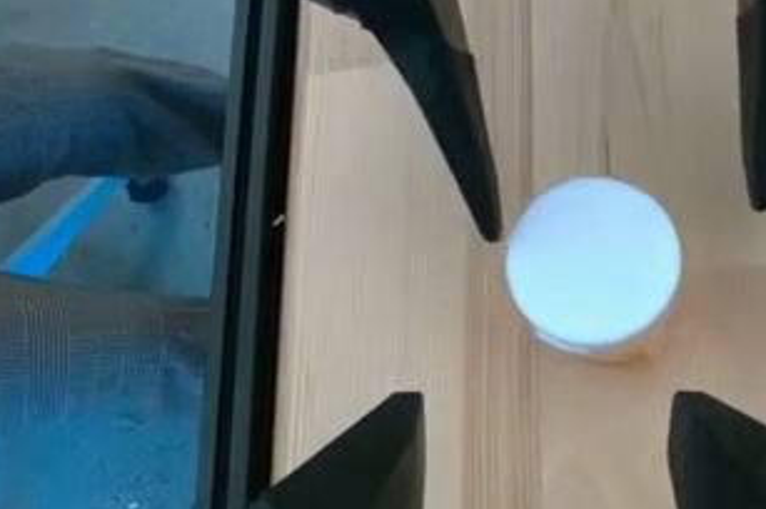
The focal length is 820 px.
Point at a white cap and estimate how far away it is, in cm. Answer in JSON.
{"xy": [597, 250], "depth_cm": 21.1}
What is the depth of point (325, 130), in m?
0.316
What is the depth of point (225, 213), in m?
0.314
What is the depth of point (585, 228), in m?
0.214
